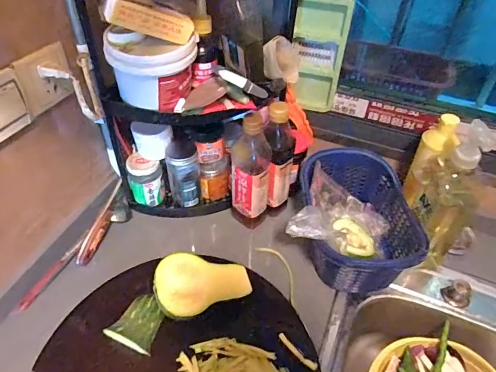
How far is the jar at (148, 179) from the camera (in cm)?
73.6
